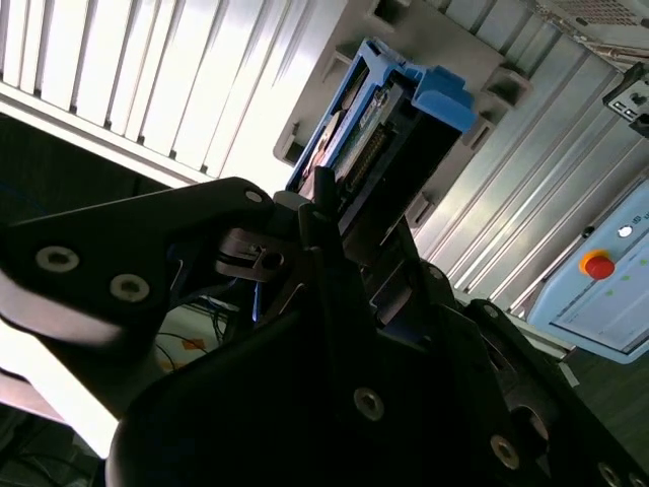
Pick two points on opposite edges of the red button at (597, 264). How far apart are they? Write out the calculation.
True span ≈ 3.0 cm
Endpoints: (591, 258), (609, 276)
Span in the image = sqrt((609 - 591)^2 + (276 - 258)^2) = 25 px
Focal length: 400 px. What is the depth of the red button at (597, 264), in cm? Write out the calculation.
Depth = focal length * true span / span in the image = 400 * 3.0 / 25 = 48.0 cm
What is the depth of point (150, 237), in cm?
8.2
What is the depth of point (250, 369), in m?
0.07
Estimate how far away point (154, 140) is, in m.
0.47
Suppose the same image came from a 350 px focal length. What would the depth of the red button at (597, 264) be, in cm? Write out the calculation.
Depth = focal length * true span / span in the image = 350 * 3.0 / 25 = 42.0 cm
